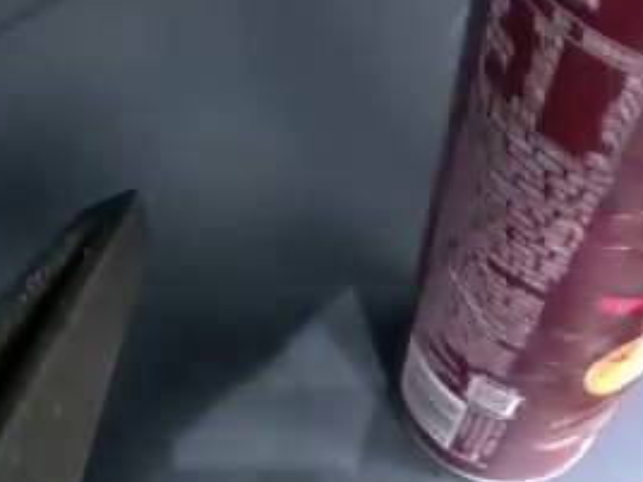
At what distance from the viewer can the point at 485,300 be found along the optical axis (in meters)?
0.157

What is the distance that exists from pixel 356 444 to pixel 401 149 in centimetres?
10.8

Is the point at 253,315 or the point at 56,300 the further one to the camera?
the point at 253,315

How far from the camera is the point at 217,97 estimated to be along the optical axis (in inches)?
11.53

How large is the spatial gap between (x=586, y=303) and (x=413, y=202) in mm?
141

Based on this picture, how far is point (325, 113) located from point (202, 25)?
58 mm

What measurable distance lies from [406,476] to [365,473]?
0.040 ft

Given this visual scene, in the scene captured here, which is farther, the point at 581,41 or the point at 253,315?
the point at 253,315

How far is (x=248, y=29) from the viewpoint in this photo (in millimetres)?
307

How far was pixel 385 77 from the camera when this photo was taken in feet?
0.995

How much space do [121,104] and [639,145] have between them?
215mm

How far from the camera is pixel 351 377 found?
24.8 centimetres

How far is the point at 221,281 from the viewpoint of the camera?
0.857 ft

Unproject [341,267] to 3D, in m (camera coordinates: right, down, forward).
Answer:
(0.006, 0.009, 0.266)

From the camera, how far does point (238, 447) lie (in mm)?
236

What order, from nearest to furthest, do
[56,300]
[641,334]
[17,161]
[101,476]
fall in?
[56,300] < [641,334] < [101,476] < [17,161]

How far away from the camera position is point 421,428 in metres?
0.228

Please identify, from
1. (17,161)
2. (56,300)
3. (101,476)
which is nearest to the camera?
(56,300)

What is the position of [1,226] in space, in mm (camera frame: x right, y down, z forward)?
(-102, -4, 266)

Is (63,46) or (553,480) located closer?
(553,480)

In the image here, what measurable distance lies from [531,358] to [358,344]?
9.7cm

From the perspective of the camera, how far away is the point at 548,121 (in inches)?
4.60

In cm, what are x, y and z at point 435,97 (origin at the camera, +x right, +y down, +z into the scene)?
(4.2, -5.4, 30.1)
